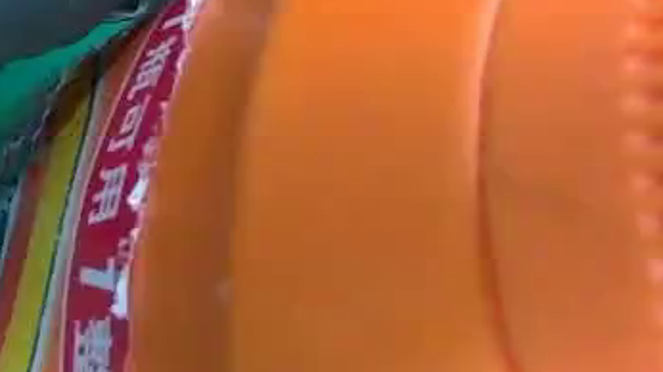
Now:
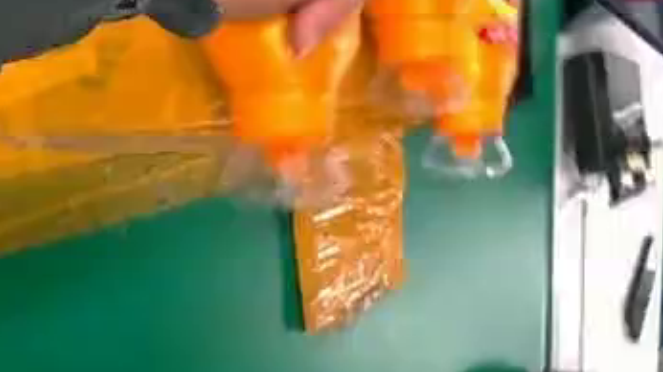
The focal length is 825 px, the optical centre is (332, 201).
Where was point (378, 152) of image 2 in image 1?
out of view
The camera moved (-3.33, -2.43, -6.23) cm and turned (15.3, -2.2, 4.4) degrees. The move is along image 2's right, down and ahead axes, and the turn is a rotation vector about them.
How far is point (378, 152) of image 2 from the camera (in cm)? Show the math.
Same point in image 1: out of view, so can't triangulate
Depth by eye ≈ 54.3 cm
